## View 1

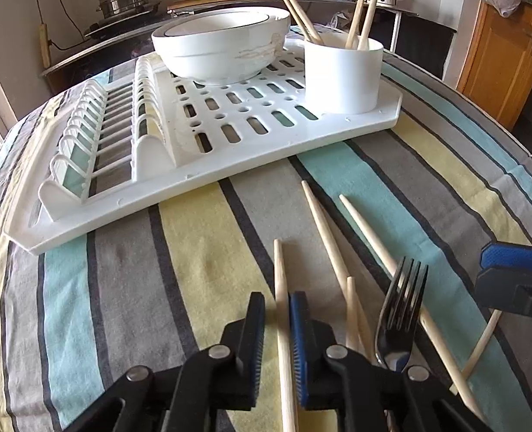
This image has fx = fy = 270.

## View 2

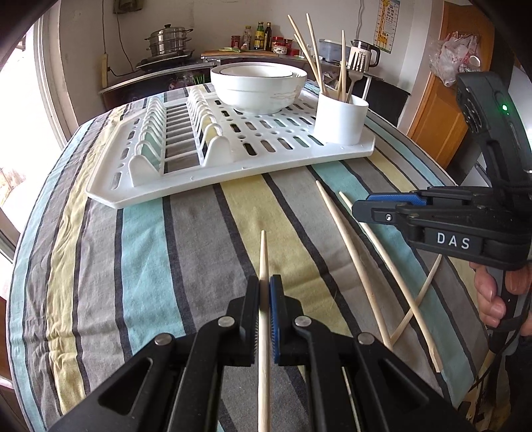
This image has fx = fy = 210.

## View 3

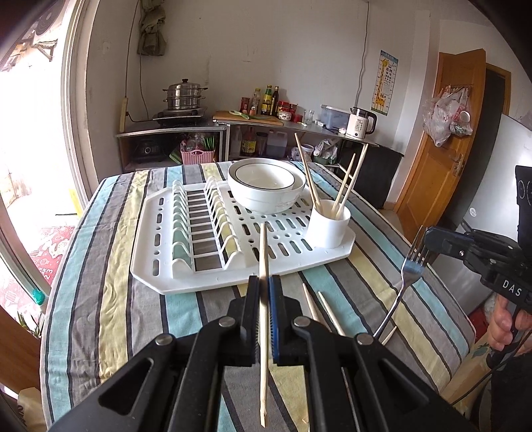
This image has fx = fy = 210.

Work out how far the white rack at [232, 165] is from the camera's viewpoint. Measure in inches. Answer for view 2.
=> ~7.8 inches
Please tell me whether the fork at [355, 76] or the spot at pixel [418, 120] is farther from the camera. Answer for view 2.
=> The spot at pixel [418, 120]
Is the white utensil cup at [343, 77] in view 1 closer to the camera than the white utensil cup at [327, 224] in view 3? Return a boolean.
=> True
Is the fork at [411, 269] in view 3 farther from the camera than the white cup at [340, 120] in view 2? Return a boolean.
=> False
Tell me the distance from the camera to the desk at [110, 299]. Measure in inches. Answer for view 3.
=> ~8.6 inches
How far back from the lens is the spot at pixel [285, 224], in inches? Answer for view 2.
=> ~6.7 inches
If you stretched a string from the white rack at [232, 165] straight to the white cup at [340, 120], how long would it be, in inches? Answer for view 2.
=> ~5.7 inches
